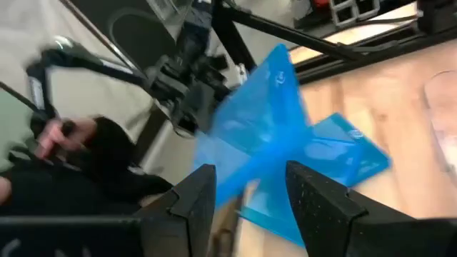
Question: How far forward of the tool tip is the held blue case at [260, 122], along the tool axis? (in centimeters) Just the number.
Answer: 11.6

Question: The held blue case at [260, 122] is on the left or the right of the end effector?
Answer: right

